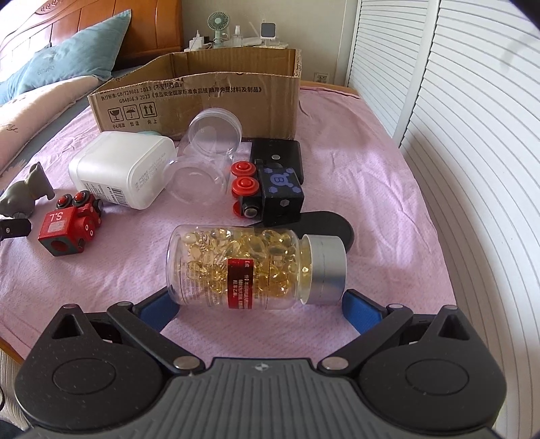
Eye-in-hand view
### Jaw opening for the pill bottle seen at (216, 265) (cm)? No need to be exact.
about 4 cm

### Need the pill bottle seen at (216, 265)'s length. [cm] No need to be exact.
about 9 cm

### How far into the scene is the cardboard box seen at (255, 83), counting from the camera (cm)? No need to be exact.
about 21 cm

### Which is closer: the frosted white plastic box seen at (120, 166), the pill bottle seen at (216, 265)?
the pill bottle

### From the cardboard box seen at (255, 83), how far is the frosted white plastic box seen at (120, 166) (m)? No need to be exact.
about 0.15 m

